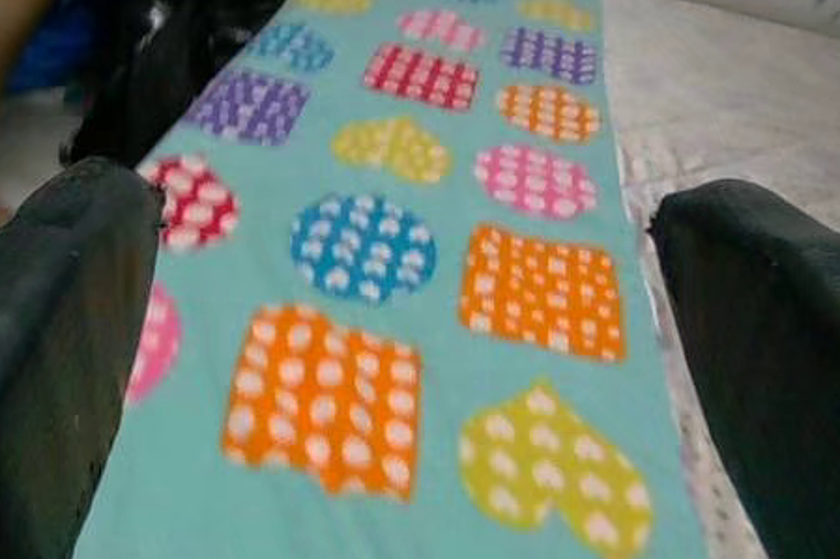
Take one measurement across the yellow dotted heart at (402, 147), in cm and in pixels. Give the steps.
Real size ≈ 11.3 cm
Opposite edges: (342, 130), (450, 161)
Apparent size = √((450 - 342)² + (161 - 130)²) = 112 px
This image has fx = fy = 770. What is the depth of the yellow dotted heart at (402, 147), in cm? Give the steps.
Depth = focal length · real size / apparent size = 770 · 11.3 / 112 = 77.7 cm
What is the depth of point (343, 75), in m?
0.88
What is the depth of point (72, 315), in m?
0.07
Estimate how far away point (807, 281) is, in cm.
7.2
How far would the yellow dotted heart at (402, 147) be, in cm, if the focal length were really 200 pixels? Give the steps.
Depth = focal length · real size / apparent size = 200 · 11.3 / 112 = 20.2 cm
